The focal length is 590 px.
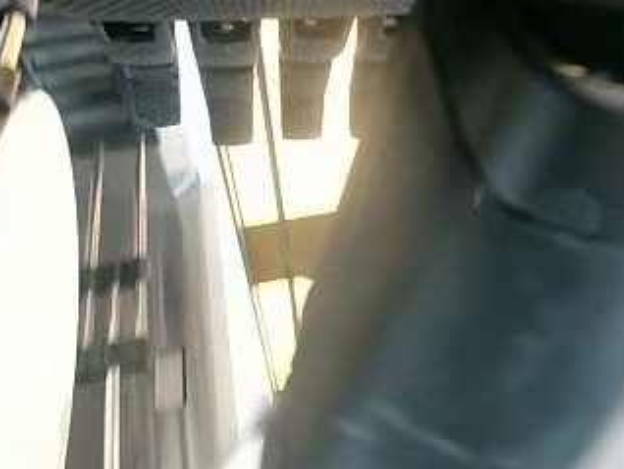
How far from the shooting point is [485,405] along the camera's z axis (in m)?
0.070

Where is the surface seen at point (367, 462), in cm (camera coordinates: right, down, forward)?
(0.7, 3.1, 8.4)

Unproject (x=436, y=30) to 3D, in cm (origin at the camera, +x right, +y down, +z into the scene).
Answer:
(1.1, -1.9, 5.4)

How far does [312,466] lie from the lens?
88 millimetres

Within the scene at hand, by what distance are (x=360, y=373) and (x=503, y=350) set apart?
0.018m

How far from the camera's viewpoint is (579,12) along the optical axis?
50 millimetres

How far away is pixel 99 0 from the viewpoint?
2.73 inches

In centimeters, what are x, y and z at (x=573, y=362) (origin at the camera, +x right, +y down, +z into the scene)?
(2.7, 1.3, 6.3)

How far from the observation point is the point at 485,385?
0.068m

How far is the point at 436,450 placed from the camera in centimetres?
7.8

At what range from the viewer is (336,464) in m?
0.086

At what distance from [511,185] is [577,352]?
2.2cm

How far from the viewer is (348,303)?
6.7cm

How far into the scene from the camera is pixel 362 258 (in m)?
0.063
